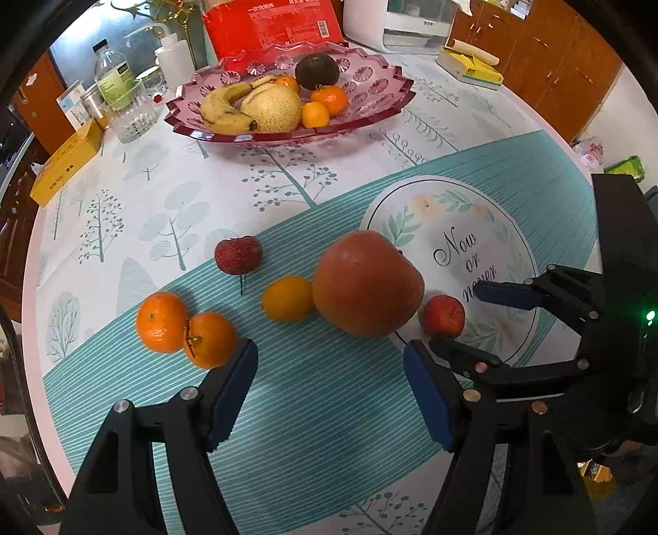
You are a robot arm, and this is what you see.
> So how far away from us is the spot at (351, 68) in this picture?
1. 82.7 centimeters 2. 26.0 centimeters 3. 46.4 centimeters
2
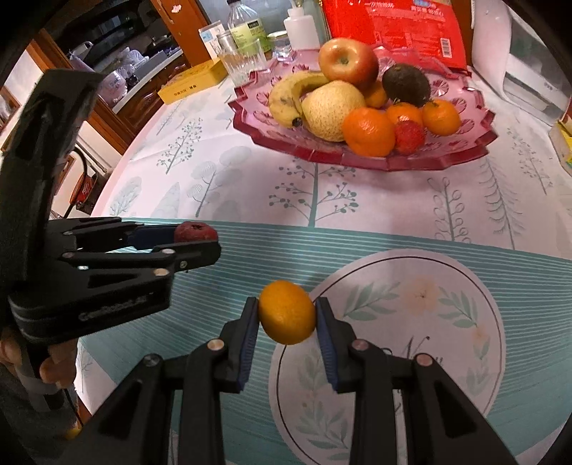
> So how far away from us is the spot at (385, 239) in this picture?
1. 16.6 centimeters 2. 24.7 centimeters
1
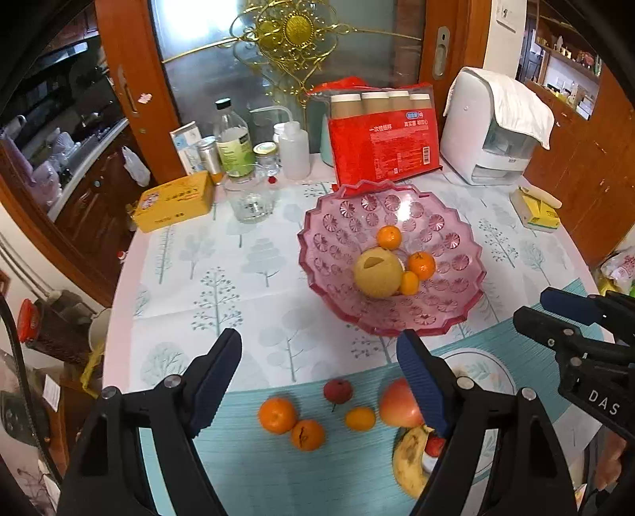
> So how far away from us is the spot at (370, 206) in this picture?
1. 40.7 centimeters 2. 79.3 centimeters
1
